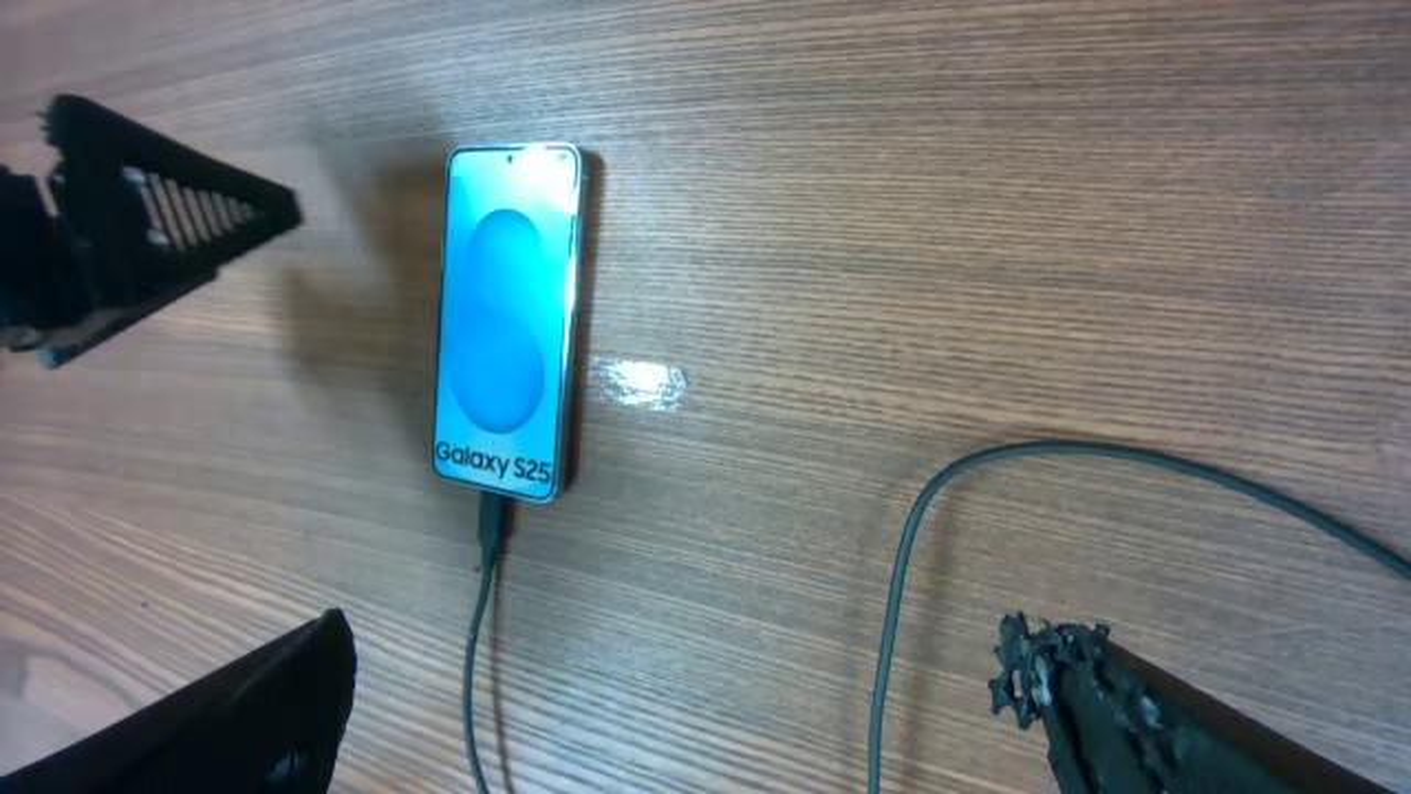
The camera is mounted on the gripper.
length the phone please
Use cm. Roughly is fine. 15
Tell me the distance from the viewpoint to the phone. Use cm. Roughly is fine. 30
